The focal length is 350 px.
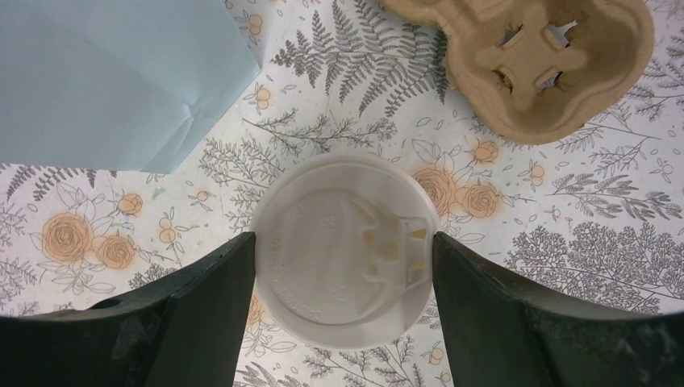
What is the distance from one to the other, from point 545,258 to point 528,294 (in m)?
0.230

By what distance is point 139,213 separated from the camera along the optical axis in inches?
10.84

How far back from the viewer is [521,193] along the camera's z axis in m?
0.279

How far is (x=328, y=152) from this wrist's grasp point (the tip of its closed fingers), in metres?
0.140

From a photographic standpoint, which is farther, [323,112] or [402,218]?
[323,112]

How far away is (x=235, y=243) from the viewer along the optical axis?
0.421 feet

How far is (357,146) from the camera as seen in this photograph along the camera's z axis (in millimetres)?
278

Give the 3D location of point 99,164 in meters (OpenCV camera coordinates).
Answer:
(-0.135, -0.018, 0.190)

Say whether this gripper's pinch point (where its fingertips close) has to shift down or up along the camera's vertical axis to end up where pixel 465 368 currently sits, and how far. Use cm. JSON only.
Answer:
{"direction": "down", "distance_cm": 3.0}

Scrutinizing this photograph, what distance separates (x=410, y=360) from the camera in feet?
0.907

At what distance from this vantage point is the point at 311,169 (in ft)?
0.452

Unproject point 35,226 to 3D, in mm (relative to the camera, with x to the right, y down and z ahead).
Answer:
(-247, 23, 274)

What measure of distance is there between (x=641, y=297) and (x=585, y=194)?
0.095 metres

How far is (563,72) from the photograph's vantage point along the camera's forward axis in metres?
0.254

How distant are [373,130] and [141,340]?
238 millimetres

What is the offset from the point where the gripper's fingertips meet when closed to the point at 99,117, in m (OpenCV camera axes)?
(-0.118, -0.057, 0.018)

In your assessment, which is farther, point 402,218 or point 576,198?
point 576,198

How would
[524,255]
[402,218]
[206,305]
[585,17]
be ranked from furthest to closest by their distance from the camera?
1. [524,255]
2. [585,17]
3. [402,218]
4. [206,305]

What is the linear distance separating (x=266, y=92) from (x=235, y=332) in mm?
209

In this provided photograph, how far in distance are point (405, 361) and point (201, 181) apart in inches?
8.53

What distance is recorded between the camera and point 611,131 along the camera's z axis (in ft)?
0.918

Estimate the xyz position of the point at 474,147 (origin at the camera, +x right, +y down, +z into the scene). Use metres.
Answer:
(0.103, -0.040, 0.279)

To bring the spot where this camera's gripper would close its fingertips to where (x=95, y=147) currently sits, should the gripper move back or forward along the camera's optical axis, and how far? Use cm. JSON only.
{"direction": "forward", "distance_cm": 3.0}

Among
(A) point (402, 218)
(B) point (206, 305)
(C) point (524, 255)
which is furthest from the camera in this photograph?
(C) point (524, 255)

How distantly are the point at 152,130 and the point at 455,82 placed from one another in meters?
0.199

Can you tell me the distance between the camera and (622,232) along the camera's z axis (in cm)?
27.9

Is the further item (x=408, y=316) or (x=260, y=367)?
(x=260, y=367)
